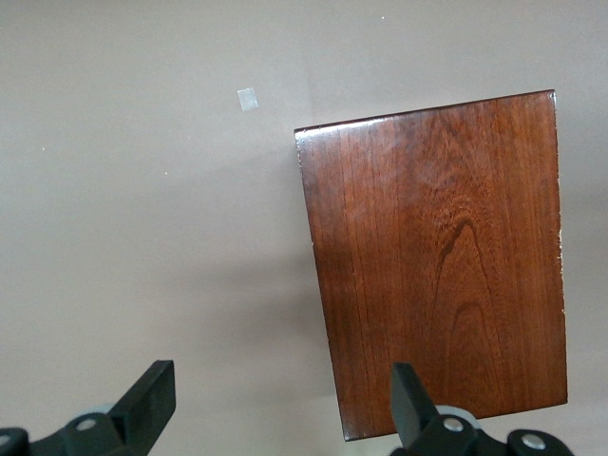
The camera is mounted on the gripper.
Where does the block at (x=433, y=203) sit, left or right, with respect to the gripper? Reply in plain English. It's right for the block at (x=433, y=203).
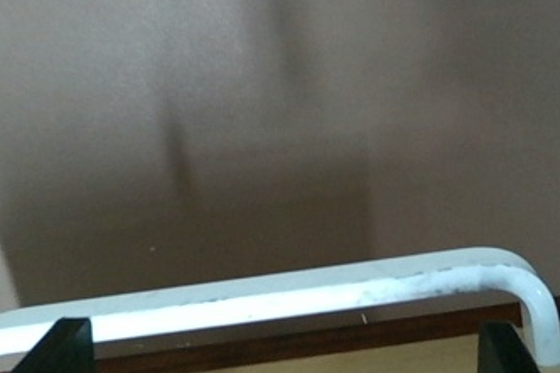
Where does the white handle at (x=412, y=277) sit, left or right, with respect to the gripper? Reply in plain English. It's right for the white handle at (x=412, y=277).
